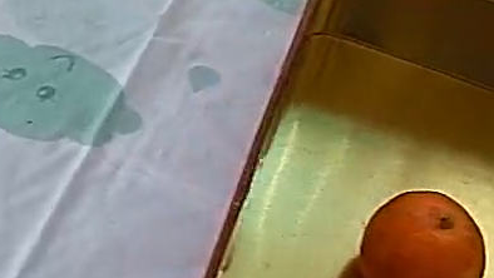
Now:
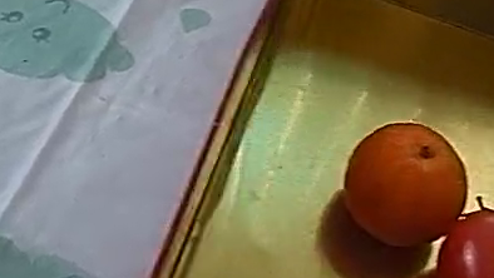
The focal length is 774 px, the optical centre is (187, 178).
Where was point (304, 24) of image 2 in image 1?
[315, 84]
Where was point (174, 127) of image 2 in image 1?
[185, 192]
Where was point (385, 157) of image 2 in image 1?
[403, 228]
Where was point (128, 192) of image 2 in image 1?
[139, 262]
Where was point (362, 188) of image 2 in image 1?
[380, 259]
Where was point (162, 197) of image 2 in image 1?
[174, 267]
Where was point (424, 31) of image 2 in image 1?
[435, 88]
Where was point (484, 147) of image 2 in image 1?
out of view
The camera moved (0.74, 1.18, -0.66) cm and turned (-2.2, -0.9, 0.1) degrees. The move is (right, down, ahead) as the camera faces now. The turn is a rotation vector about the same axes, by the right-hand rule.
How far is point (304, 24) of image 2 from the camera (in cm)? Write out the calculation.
In image 1: (315, 84)
Lens distortion: small
With the camera's turn undone = (315, 84) rotated by (2.2, 0.9, -0.1) degrees = (328, 53)
Parallax in y = 53 − 24 = 29 px
Pixels from centre = 53 − 178 = -125 px
Depth = (focal length × move down − pixels from centre × move ahead) ÷ parallax = (774 × 1.18 − (-125) × (-0.66)) ÷ 29 = (913.32 − 82.5) ÷ 29 = 830.82 ÷ 29 = 28.6 cm
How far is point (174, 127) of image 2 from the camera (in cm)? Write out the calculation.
In image 1: (185, 192)
Lens distortion: small
With the camera's turn undone = (185, 192) rotated by (2.2, 0.9, -0.1) degrees = (197, 162)
Parallax in y = 162 − 127 = 35 px
Pixels from centre = 162 − 178 = -16 px
Depth = (focal length × move down − pixels from centre × move ahead) ÷ parallax = (774 × 1.18 − (-16) × (-0.66)) ÷ 35 = (913.32 − 10.56) ÷ 35 = 902.76 ÷ 35 = 25.8 cm
